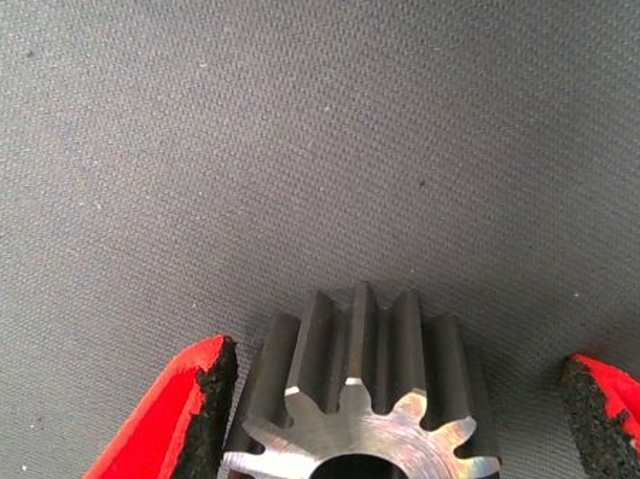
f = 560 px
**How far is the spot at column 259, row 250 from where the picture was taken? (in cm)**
Close to 8.7 centimetres.

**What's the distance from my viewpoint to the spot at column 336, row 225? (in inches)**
About 3.3 inches from the camera.

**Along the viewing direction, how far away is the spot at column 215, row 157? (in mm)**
Roughly 81 millimetres from the viewpoint.

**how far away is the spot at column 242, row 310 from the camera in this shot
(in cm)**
9.3 centimetres from the camera.

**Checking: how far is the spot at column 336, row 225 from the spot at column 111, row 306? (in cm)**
Straight line: 4.2 centimetres.

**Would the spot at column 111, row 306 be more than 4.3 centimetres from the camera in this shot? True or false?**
true

